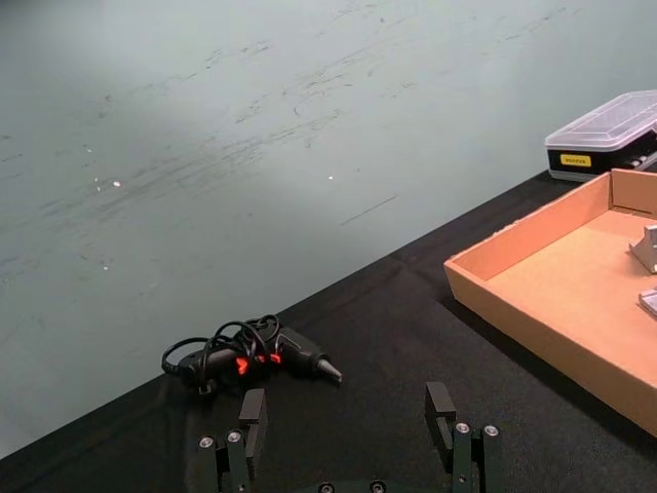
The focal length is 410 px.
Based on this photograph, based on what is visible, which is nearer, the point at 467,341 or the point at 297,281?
the point at 467,341

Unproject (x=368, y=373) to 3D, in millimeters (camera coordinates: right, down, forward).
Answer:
(31, 109, 332)

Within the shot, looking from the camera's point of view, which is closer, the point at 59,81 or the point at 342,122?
the point at 59,81

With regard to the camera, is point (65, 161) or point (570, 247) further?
point (65, 161)

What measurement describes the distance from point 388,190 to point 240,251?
0.298 metres

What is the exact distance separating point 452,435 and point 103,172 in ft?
2.099

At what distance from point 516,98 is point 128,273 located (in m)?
0.793

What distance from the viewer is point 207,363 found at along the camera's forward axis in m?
0.358

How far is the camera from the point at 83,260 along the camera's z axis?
64.8 centimetres

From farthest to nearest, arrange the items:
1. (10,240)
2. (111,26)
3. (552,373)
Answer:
(10,240), (111,26), (552,373)

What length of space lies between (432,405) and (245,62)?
606 mm

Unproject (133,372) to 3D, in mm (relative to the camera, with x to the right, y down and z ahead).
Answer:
(-357, 240, 731)

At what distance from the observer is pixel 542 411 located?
24.7 cm

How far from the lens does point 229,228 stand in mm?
703

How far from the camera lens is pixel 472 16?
0.716 metres

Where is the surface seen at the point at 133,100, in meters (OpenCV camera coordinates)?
(-0.294, -0.210, 0.601)

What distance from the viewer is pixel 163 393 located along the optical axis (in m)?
0.407

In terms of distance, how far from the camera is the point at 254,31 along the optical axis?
0.621 meters

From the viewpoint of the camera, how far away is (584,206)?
0.390 meters

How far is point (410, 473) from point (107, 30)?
654 millimetres

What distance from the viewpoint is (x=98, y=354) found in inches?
27.65

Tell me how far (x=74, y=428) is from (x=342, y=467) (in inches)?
12.17

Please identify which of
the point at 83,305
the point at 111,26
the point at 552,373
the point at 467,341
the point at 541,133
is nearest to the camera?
the point at 552,373
